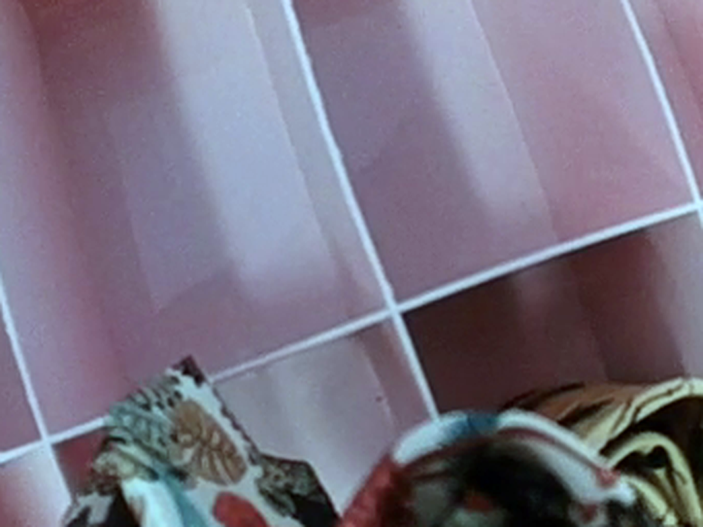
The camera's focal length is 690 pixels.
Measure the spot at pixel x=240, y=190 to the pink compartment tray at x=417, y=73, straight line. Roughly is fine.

2 in.

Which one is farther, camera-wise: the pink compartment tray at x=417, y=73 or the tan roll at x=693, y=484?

The pink compartment tray.

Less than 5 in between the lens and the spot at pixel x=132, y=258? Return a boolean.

False

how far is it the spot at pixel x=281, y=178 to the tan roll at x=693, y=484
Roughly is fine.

5 in.

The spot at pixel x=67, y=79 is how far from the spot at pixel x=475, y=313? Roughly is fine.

5 in.

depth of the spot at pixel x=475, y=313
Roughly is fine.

7 in.

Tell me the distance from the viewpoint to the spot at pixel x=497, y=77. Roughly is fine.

7 in.

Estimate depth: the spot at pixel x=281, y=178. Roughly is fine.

7 in.

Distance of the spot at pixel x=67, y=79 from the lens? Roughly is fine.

7 in.

